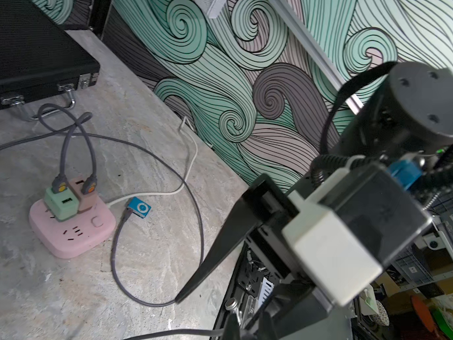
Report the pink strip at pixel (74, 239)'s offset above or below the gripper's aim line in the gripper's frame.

0.129m down

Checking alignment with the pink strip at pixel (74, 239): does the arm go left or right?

left

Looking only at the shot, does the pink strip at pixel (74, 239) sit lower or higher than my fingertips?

higher

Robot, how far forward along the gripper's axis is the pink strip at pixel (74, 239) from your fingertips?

approximately 0.222m

